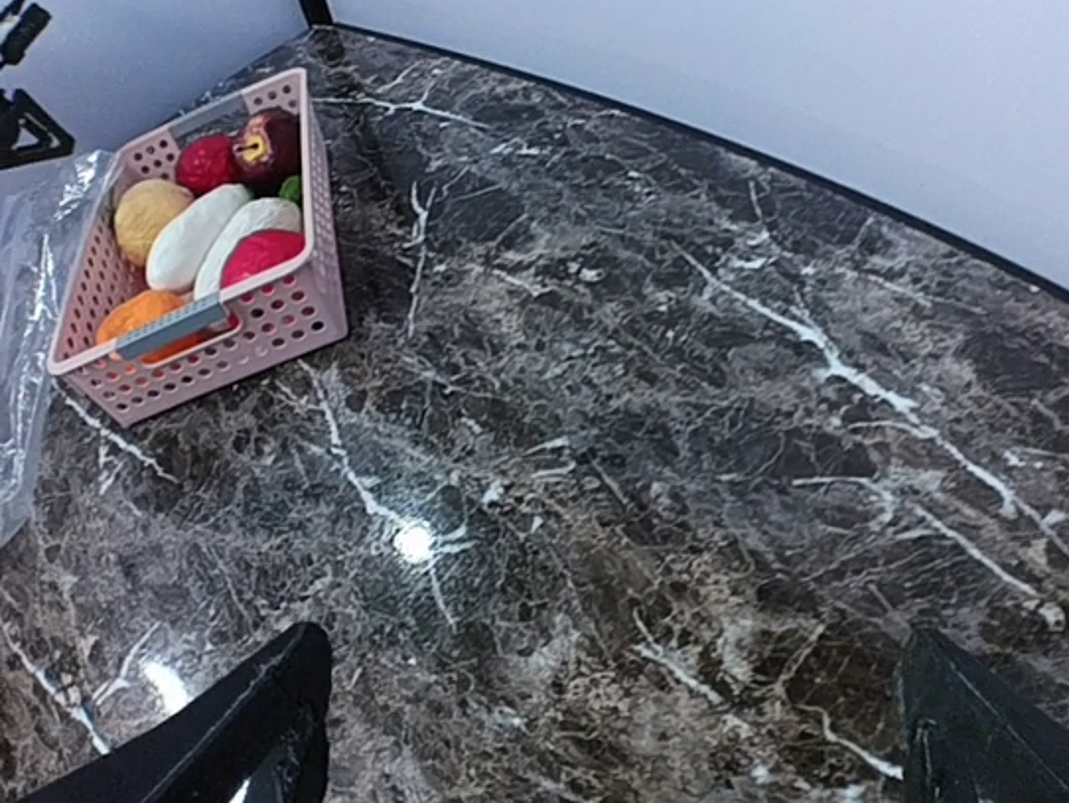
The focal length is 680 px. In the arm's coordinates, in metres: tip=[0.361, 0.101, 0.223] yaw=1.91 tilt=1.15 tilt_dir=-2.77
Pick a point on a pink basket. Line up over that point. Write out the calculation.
Pink basket: at (286, 310)
Where the gripper would land: (654, 763)
Offset right in the picture ≈ -0.218 m
Offset up in the picture ≈ 0.240 m
Picture right, in the arm's axes = (cos(yaw), sin(yaw)) = (cos(1.91), sin(1.91)) = (-0.333, 0.943)
Picture up, in the arm's axes = (-sin(yaw), cos(yaw)) = (-0.943, -0.333)
Move = offset right × picture right + offset up × picture up = -0.218 × (-0.333, 0.943) + 0.240 × (-0.943, -0.333) = (-0.154, -0.285) m
New position = tip + move = (0.361, 0.101) + (-0.154, -0.285) = (0.207, -0.184) m
Length of the move = √((-0.154)² + (-0.285)²) = 0.324 m
Lined up before moving (within 0.02 m)? 0.324 ≥ 0.02, so no
